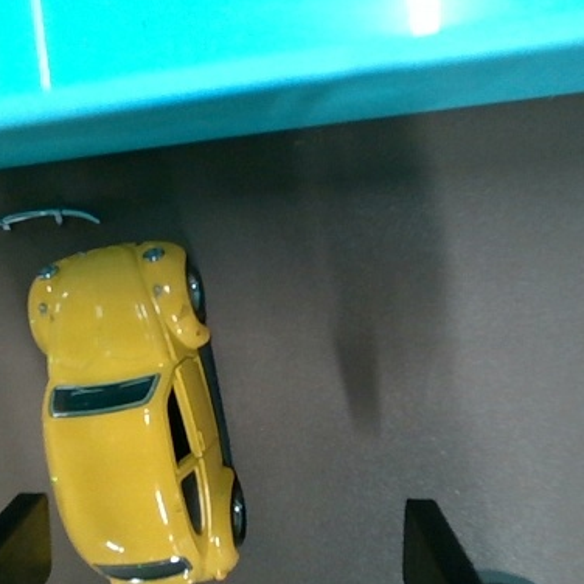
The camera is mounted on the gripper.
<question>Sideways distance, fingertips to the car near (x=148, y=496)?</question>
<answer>2.0 cm left.</answer>
